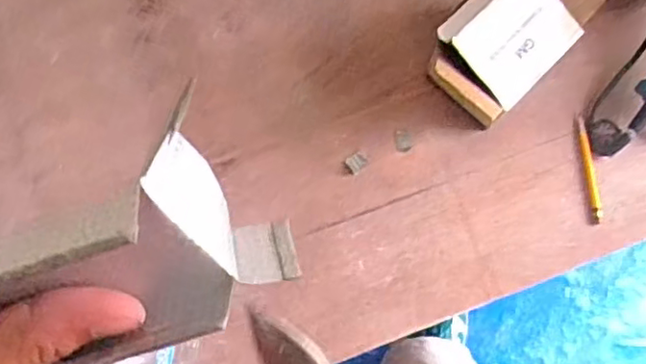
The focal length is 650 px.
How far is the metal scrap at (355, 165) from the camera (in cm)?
69.8
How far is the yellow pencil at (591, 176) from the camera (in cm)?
70.6
